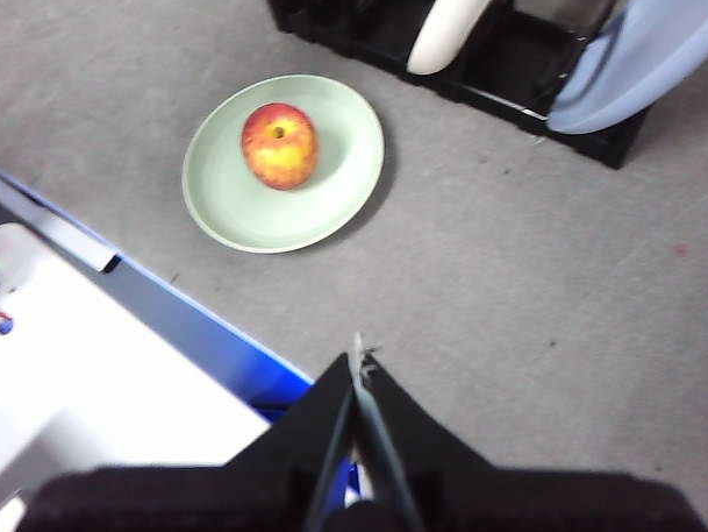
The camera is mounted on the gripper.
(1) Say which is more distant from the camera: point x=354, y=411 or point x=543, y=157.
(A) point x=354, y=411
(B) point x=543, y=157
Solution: B
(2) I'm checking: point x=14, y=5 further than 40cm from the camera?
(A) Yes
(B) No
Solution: A
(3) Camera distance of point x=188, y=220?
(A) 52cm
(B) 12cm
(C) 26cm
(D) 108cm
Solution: A
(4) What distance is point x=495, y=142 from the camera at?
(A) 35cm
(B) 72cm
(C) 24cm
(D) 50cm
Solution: D
